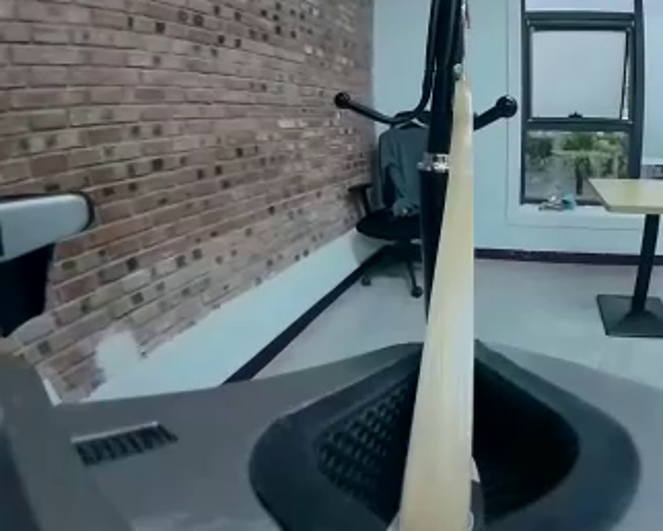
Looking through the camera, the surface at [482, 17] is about 147.5 cm away.
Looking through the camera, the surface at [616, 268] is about 162.7 cm away.
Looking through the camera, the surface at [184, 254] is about 124.8 cm away.
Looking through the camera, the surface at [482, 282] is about 195.4 cm away.
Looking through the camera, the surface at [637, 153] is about 142.6 cm away.
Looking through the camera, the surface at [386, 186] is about 217.3 cm away.
